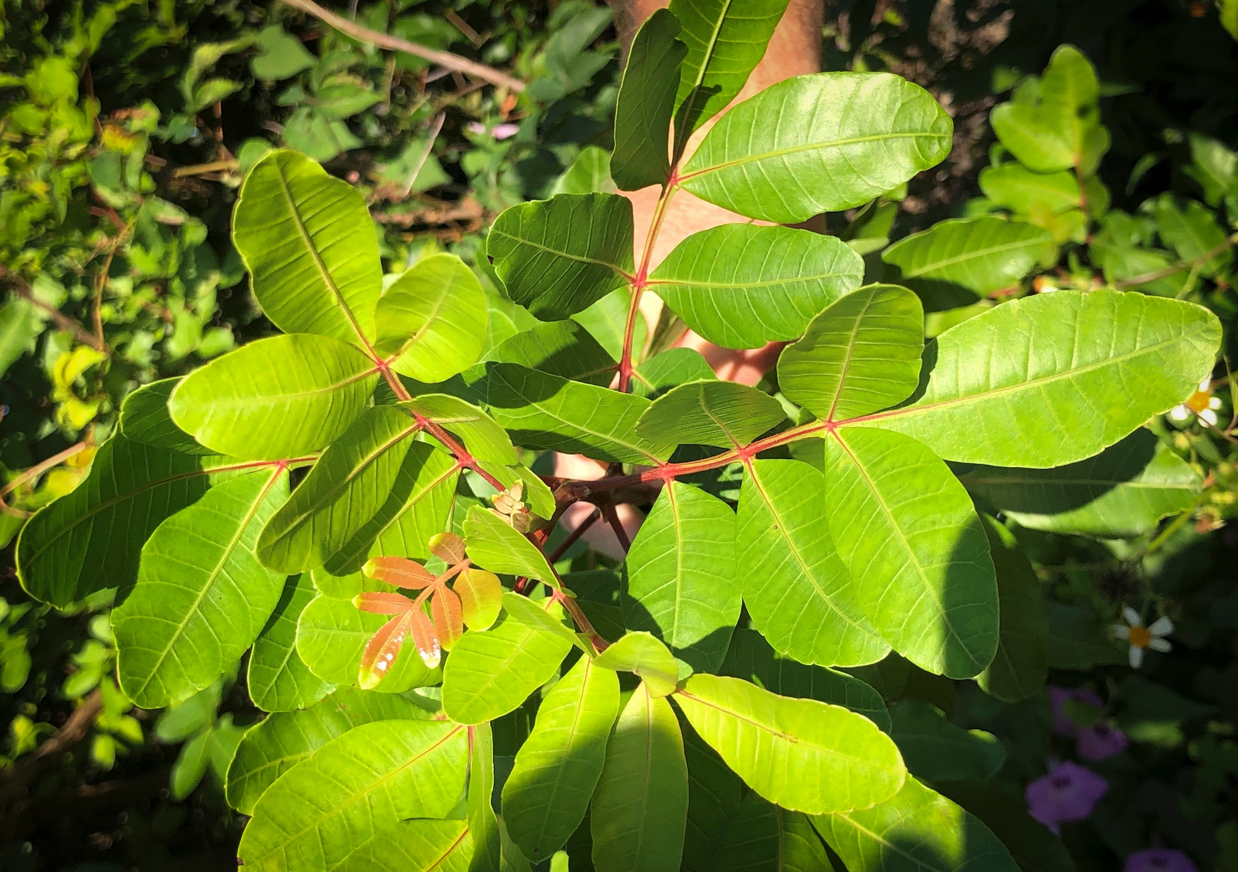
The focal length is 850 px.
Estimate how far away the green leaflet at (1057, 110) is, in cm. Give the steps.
Edges: (1005, 149), (1092, 65)
Physical size ≈ 4.6 cm
Apparent size = √((1092 − 1005)² + (149 − 65)²) = 121 px
Distance = focal length × physical size / apparent size = 850 × 4.6 / 121 = 32.3 cm
